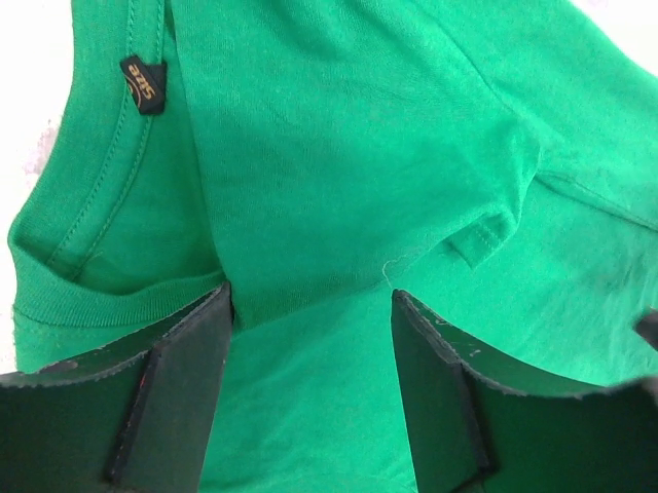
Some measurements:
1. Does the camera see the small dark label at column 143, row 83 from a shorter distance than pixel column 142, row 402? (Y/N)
N
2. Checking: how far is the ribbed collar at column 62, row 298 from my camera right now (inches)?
The ribbed collar at column 62, row 298 sits about 5.2 in away.
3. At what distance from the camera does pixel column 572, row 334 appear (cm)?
I'd say 32.6 cm.
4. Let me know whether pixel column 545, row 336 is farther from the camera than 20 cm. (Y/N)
Y
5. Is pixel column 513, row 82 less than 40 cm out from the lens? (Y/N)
Y
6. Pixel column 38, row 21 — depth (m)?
Maybe 0.122 m.
